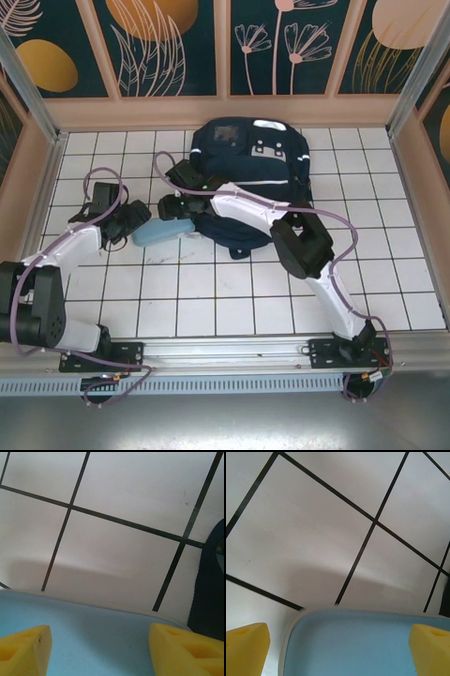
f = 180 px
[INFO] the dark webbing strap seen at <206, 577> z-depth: 12 cm
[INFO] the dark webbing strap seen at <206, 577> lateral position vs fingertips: right 7 cm
